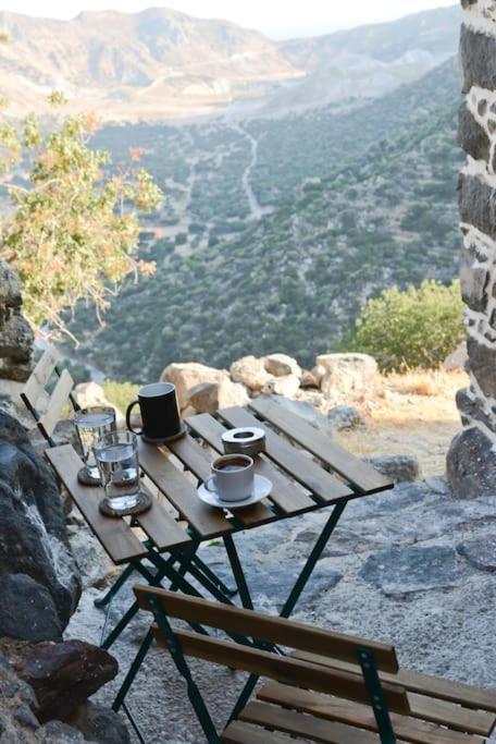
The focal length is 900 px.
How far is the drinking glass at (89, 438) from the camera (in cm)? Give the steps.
Edges: (91, 408), (97, 486)
True span ≈ 20.8 cm
Span in the image = sqrt((97 - 91)^2 + (486 - 408)^2) = 78 px
Distance from the camera = focal length * true span / span in the image = 900 * 20.8 / 78 = 240.0 cm
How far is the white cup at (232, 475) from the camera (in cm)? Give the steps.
Edges: (232, 454), (232, 502)
True span ≈ 11.2 cm
Span in the image = 502 - 454 = 48 px
Distance from the camera = focal length * true span / span in the image = 900 * 11.2 / 48 = 210.0 cm
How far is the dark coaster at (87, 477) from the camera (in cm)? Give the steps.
Edges: (78, 471), (100, 485)
True span ≈ 6.8 cm
Span in the image = sqrt((100 - 78)^2 + (485 - 471)^2) = 26 px
Distance from the camera = focal length * true span / span in the image = 900 * 6.8 / 26 = 235.4 cm
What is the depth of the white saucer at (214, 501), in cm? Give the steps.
Edges: (197, 496), (272, 488)
True span ≈ 17.6 cm
Span in the image = sqrt((272 - 197)^2 + (496 - 488)^2) = 75 px
Distance from the camera = focal length * true span / span in the image = 900 * 17.6 / 75 = 211.2 cm
